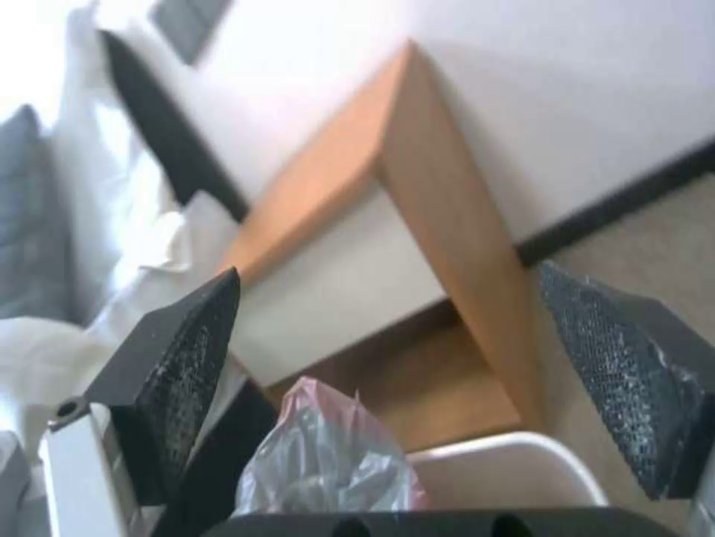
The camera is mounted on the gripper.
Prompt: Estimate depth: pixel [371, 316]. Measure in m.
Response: Roughly 0.494 metres.

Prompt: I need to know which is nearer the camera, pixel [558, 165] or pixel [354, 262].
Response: Pixel [354, 262].

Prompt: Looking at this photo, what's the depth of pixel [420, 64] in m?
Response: Roughly 0.608 metres.

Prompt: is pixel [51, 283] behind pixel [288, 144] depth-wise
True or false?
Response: False.

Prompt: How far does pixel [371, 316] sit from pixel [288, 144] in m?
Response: Roughly 0.411 metres.

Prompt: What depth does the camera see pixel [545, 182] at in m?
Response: Roughly 0.705 metres.

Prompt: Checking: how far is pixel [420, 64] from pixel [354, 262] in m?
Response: Roughly 0.315 metres.

